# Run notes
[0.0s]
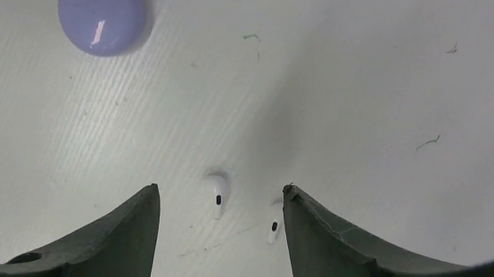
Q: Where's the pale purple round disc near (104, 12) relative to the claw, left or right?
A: left
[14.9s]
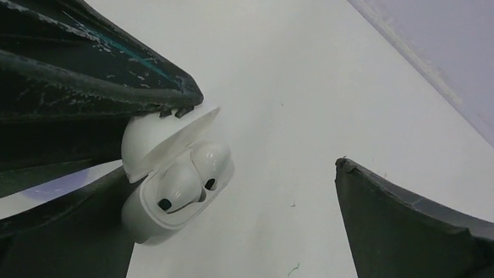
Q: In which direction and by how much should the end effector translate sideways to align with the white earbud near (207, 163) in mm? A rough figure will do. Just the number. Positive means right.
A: -11
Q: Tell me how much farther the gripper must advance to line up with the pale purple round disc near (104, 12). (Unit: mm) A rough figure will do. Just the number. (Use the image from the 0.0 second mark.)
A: 105
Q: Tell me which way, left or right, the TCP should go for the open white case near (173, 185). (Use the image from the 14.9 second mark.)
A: left
